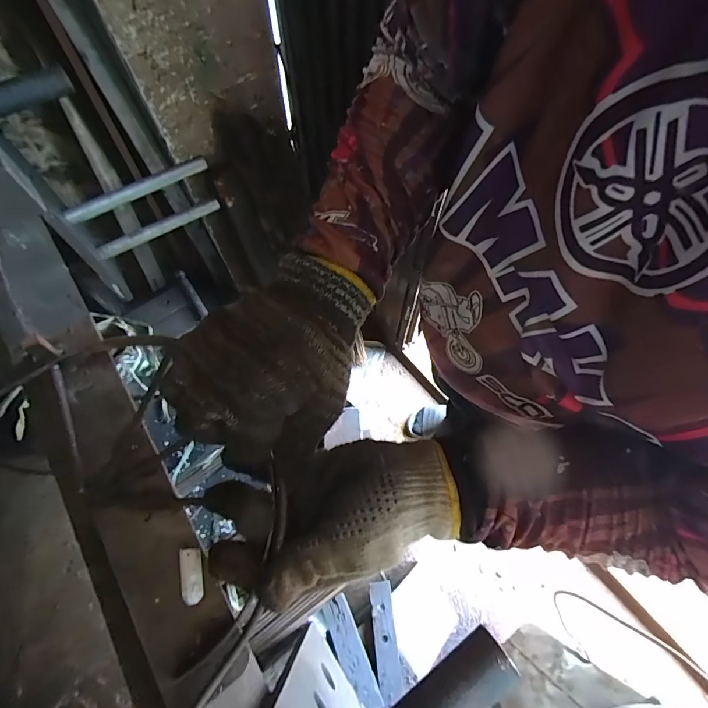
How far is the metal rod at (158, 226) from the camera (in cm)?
77.7
